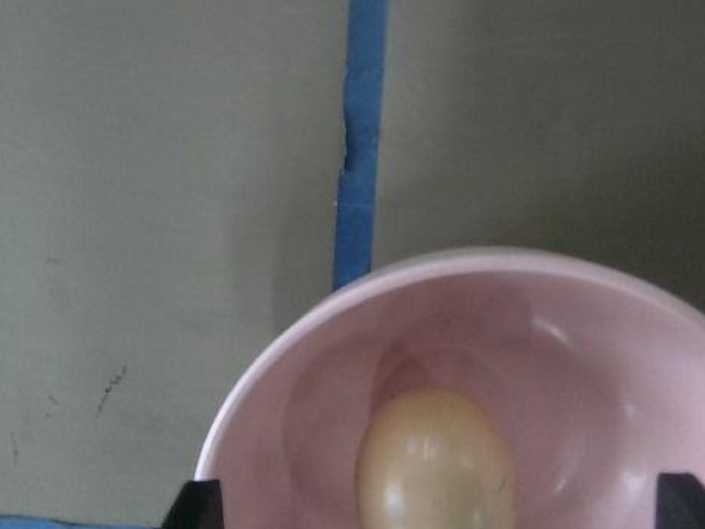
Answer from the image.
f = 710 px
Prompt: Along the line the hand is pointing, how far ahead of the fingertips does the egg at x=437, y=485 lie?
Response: Estimated 2.0 centimeters.

